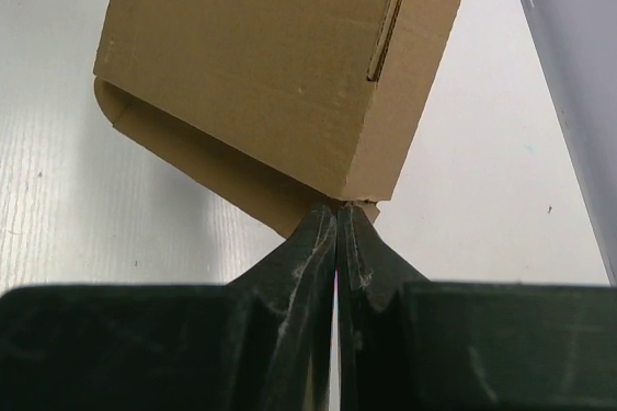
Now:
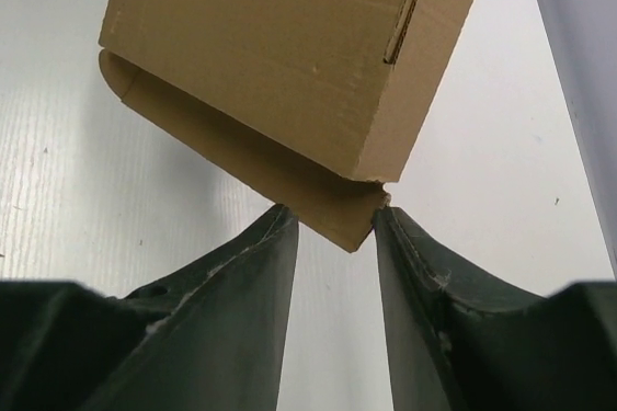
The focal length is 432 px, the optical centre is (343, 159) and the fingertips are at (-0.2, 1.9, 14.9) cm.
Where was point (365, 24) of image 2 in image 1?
[347, 43]
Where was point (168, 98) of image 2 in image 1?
[159, 125]
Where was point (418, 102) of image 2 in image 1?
[405, 118]
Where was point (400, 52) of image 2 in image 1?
[383, 69]
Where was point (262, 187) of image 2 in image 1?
[252, 211]
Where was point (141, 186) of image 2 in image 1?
[135, 209]
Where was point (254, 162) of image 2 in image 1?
[244, 187]
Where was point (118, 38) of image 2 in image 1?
[112, 67]
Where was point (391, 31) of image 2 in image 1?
[373, 48]
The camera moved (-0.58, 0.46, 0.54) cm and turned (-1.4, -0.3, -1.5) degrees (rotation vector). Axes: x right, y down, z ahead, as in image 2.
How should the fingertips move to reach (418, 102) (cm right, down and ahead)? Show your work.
Same point in image 1: (405, 118)
Lens distortion: small
Corrected for the turn = (405, 118) rotated by (1.4, 0.3, 1.5) degrees = (409, 109)
Disparity in x = 409 − 418 = -9 px, too small to triangulate
Depth by eye ≈ 14.8 cm
Right of the camera = (x − centre x) × depth / focal length = (418 − 343) × 14.8 / 432 = 2.6 cm
Down from the camera = (y − centre y) × depth / focal length = (102 − 159) × 14.8 / 432 = -2.0 cm
Offset = (right, down, depth) − fingertips = (2.6, -2.0, 14.8) − (-0.2, 1.9, 14.9) = (2.8, -3.9, -0.1) cm
Between the fingers? no
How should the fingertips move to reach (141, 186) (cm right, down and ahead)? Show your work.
Same point in image 1: (135, 209)
Lens distortion: small
Corrected for the turn = (135, 209) rotated by (1.4, 0.3, 1.5) degrees = (137, 193)
Disparity in y = 193 − 186 = 7 px, too small to triangulate
Depth by eye ≈ 35.7 cm
Right of the camera = (x − centre x) × depth / focal length = (141 − 343) × 35.7 / 432 = -16.7 cm
Down from the camera = (y − centre y) × depth / focal length = (186 − 159) × 35.7 / 432 = 2.2 cm
Offset = (right, down, depth) − fingertips = (-16.7, 2.2, 35.7) − (-0.2, 1.9, 14.9) = (-16.5, 0.3, 20.8) cm
Between the fingers? no
